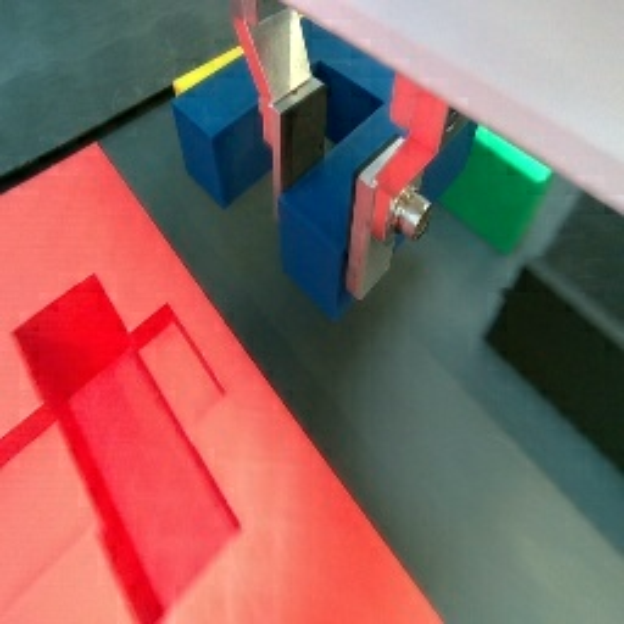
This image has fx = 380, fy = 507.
Tell me the distance from the viewpoint to the red board at (147, 418).
Answer: 18.0 centimetres.
What's the depth of the green stepped block at (500, 193) in this frame?
Answer: 22.5 centimetres.
How far is the fixture at (559, 344) from where the picture was taken?
Answer: 17.7 centimetres.
From the camera's point of view, how much farther is pixel (595, 237) than pixel (147, 503)?
Answer: 5.1 centimetres.
Answer this for the image: pixel (25, 388) closer to the camera than pixel (32, 249)?
Answer: Yes.
Is the distance from the camera to pixel (235, 413) smaller than the distance from the camera to pixel (113, 376)?
Answer: Yes.
How much distance separates the camera from pixel (140, 286)?
Answer: 15.7 centimetres.
